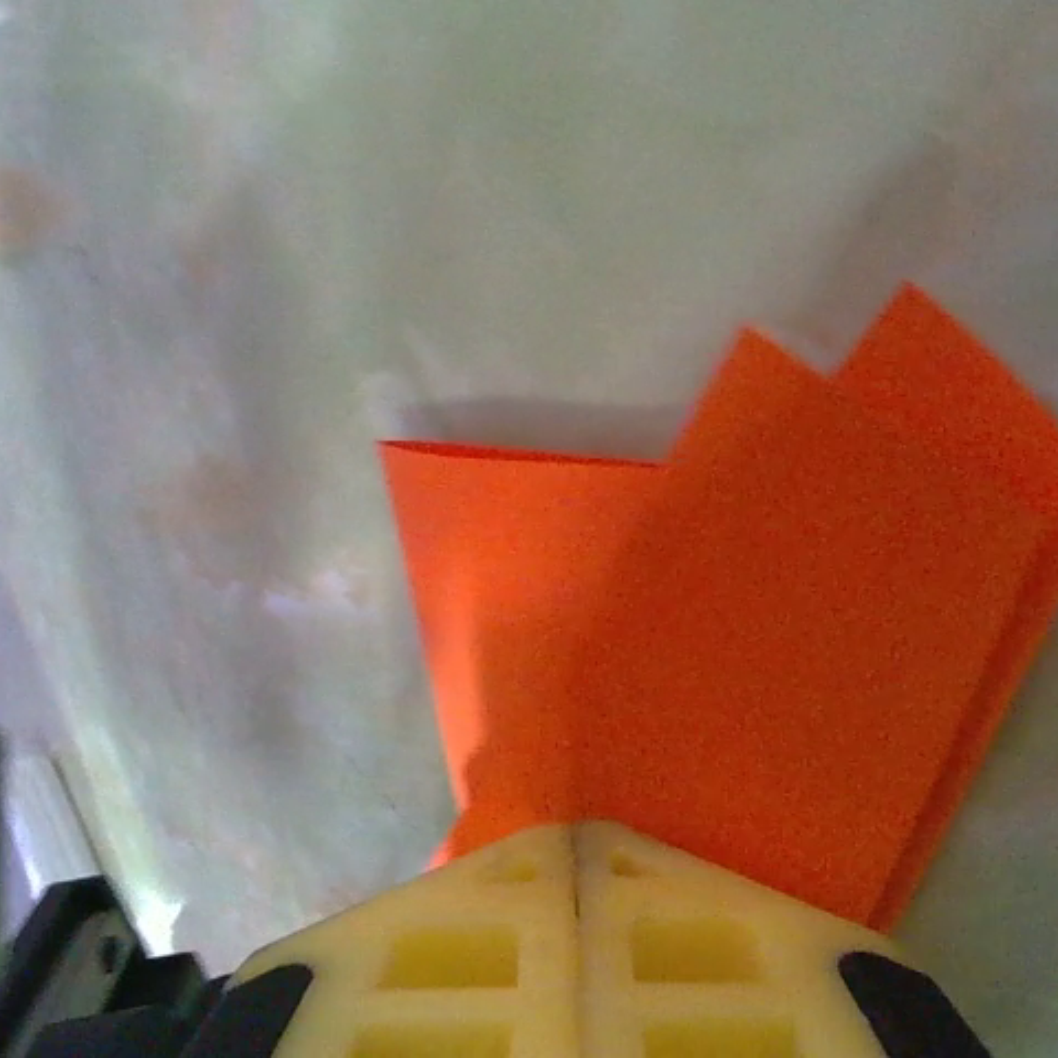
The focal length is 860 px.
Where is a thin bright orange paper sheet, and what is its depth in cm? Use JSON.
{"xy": [752, 649], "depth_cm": 7.1}
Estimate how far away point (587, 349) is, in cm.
8.3
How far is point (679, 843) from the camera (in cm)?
8.1
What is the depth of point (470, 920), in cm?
7.1
